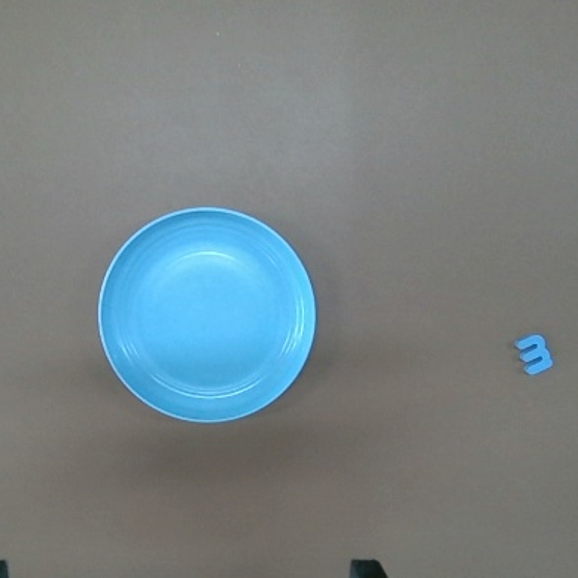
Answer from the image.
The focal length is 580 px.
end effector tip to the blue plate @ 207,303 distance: 0.394m
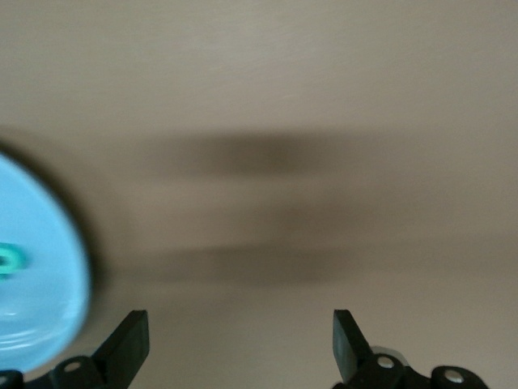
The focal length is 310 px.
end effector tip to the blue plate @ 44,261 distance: 0.171m
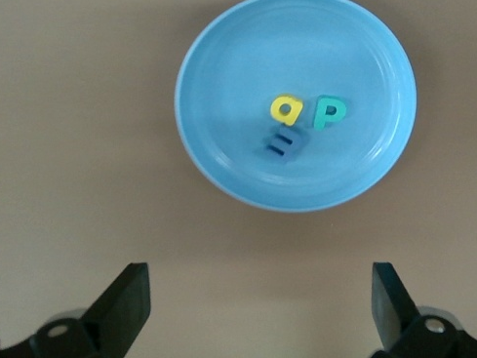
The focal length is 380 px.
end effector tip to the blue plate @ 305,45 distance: 0.197m
